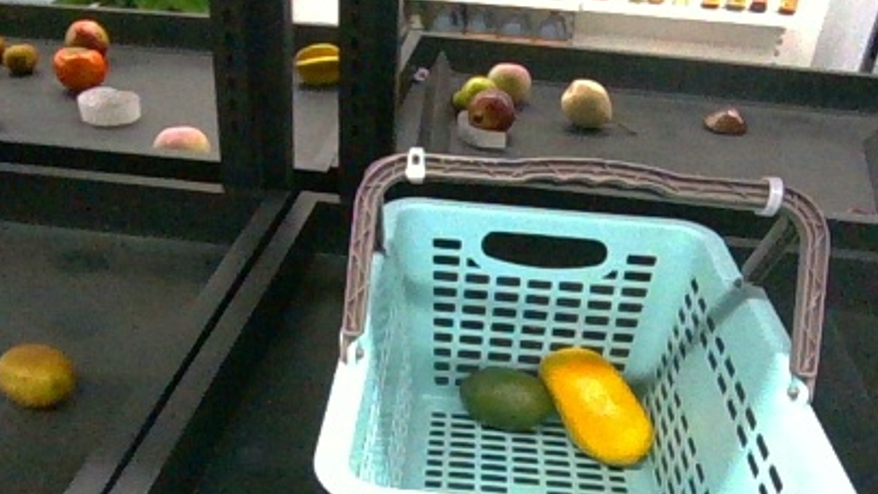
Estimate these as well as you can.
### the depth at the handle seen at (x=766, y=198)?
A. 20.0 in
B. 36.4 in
A. 20.0 in

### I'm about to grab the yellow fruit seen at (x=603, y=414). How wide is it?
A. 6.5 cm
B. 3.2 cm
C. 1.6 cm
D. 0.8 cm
A. 6.5 cm

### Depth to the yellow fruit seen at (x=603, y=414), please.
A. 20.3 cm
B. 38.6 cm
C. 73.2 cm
C. 73.2 cm

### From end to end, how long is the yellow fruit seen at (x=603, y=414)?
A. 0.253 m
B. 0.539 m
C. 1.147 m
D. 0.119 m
D. 0.119 m

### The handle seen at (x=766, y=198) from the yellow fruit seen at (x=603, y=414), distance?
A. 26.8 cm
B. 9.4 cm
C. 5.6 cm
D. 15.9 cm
A. 26.8 cm

